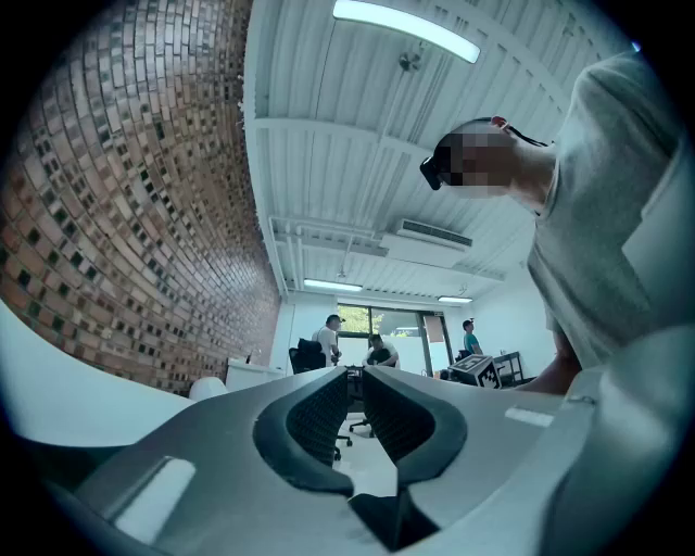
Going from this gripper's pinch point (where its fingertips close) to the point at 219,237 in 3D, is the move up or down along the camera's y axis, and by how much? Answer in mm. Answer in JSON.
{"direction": "up", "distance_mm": 417}

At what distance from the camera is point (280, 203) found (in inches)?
84.30

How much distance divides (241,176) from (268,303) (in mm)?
2126

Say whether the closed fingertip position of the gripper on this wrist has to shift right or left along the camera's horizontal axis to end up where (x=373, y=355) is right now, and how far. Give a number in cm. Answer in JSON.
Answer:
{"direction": "right", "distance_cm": 40.7}

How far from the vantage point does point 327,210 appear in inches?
89.12

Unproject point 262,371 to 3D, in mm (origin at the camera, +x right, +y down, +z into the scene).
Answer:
(-911, 968, 1474)

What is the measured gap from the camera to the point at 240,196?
1.32 metres

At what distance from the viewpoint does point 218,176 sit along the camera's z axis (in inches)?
36.62

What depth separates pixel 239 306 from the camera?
1.67 m

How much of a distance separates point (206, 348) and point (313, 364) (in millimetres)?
1153

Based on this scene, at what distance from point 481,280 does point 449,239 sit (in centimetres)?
247.2

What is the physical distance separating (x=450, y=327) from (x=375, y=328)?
2.54 meters

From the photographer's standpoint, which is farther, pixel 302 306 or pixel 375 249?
pixel 302 306

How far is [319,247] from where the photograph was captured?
8.757 feet

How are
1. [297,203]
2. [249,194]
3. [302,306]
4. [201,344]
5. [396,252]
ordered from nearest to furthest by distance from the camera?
[201,344]
[249,194]
[297,203]
[396,252]
[302,306]

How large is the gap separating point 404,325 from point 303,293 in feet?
9.61

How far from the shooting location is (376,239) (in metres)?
2.45

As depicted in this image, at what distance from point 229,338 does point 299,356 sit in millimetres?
797

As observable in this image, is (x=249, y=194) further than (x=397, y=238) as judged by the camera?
No

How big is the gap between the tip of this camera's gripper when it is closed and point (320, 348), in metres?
2.11

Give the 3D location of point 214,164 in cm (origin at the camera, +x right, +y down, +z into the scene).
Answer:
(-97.5, -84.1, 83.7)

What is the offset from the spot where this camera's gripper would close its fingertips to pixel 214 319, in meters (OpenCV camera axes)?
(-1.200, 0.299, 1.082)

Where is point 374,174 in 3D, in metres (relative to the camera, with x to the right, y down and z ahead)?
(0.310, -1.305, 1.795)

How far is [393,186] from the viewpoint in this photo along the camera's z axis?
191.6cm

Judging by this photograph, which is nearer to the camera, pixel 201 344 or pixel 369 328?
pixel 201 344

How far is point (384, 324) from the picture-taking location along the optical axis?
14.222ft

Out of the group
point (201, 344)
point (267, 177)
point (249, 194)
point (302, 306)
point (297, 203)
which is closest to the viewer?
point (201, 344)
